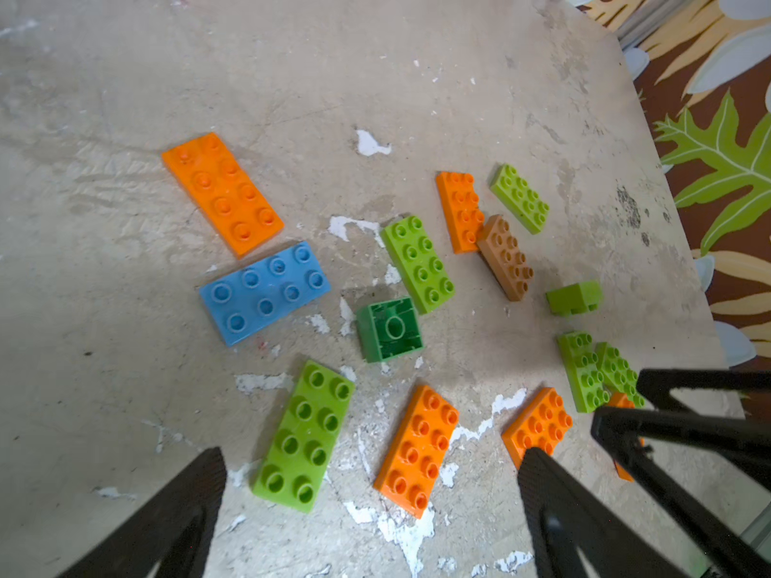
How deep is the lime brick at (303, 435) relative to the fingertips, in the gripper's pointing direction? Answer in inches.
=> 2.1
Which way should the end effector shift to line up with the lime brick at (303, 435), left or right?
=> left
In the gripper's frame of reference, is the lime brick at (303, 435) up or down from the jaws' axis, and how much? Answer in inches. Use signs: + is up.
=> -2.0
